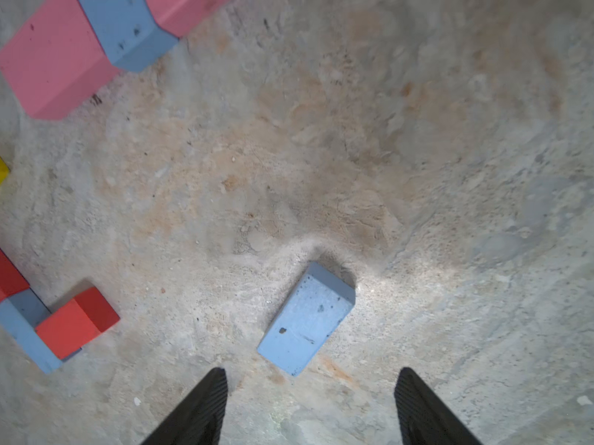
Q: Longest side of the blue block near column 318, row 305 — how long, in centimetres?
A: 6 cm
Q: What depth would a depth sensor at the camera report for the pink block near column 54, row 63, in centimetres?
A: 12 cm
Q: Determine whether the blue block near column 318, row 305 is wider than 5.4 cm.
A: no
